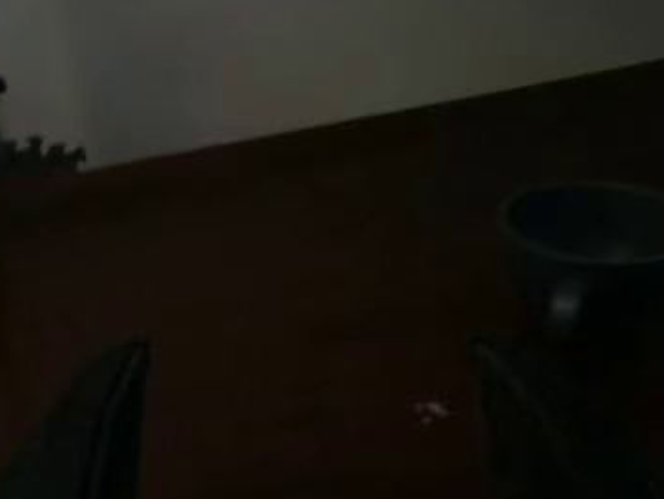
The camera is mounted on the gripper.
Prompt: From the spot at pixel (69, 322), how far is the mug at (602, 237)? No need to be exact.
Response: 12 inches

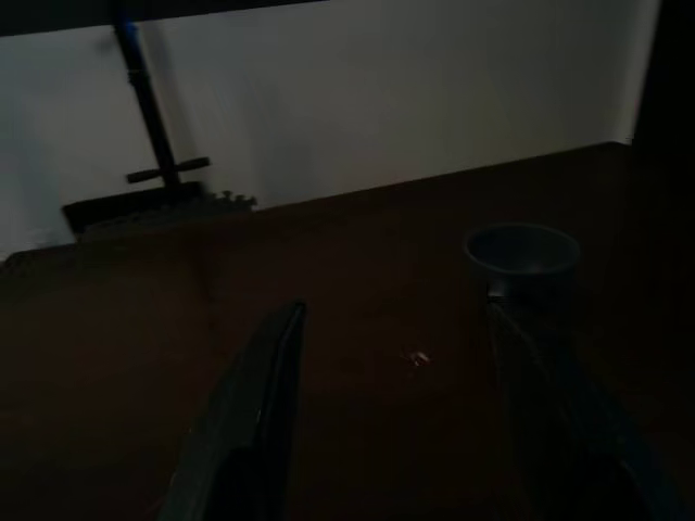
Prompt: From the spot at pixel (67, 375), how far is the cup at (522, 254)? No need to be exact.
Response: 16 inches

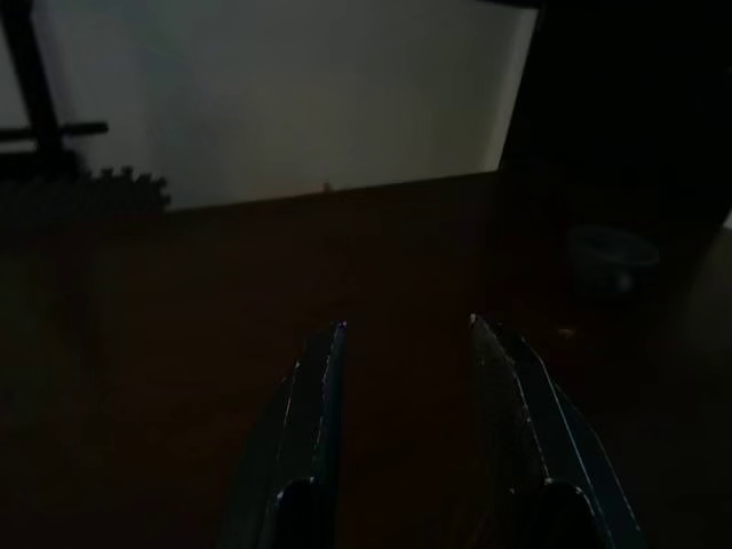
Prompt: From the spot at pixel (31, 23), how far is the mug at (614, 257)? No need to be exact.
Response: 46 inches

